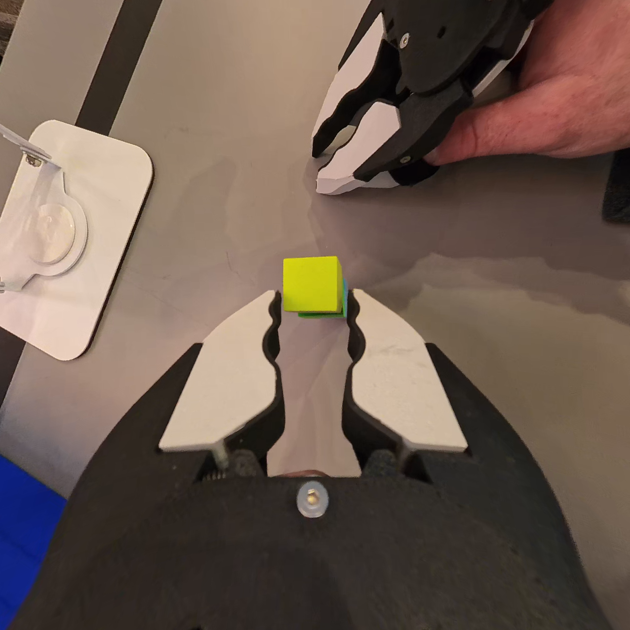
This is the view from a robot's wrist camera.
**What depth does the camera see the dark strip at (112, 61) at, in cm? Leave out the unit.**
27.7

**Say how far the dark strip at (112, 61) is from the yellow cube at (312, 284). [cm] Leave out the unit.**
36.0

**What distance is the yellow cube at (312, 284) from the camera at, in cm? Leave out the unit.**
12.8

